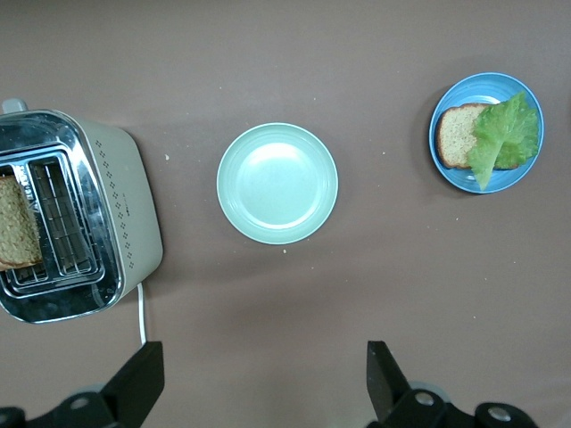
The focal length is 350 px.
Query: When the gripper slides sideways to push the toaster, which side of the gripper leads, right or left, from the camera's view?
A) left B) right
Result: A
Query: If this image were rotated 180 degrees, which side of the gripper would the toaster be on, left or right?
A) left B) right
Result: B
